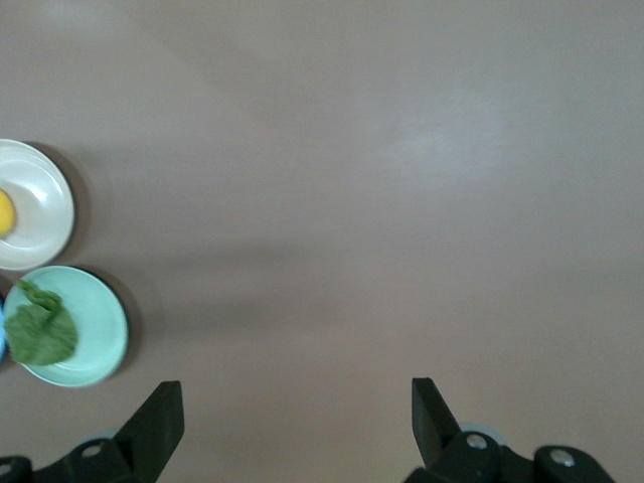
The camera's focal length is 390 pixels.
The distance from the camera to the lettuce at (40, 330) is 60.1 cm.
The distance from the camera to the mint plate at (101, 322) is 61.9 cm.
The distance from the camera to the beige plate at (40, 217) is 60.0 cm.
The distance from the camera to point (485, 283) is 58.4 cm.
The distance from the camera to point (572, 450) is 9.6 cm.
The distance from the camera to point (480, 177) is 56.0 cm.
